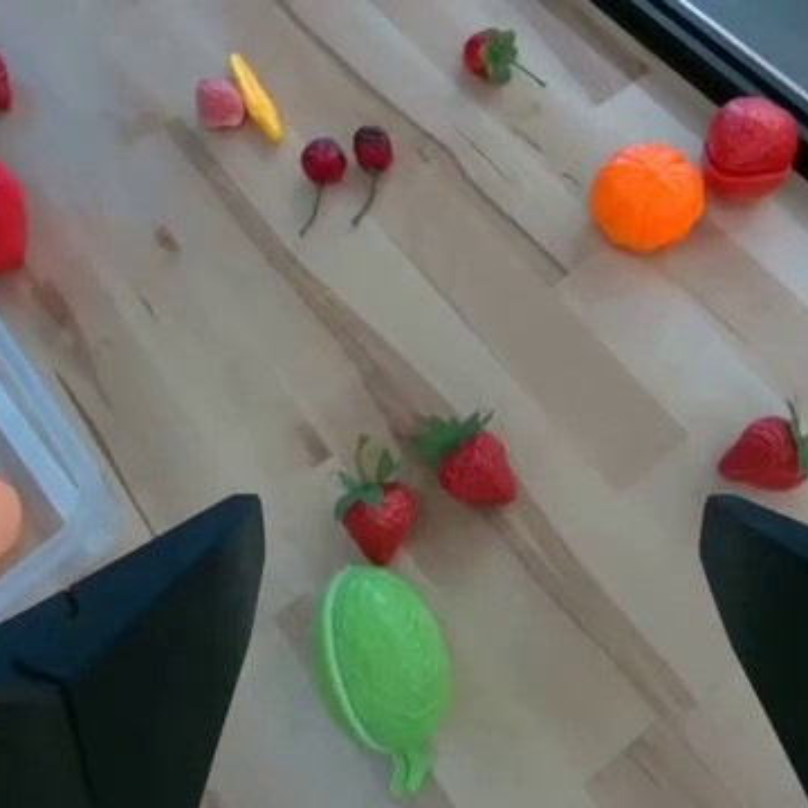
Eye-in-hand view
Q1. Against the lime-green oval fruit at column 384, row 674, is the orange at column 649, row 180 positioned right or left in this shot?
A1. Right.

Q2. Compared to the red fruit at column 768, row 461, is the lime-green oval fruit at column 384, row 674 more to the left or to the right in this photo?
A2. Left.

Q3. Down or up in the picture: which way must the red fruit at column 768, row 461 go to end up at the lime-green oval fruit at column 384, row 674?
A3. Down.

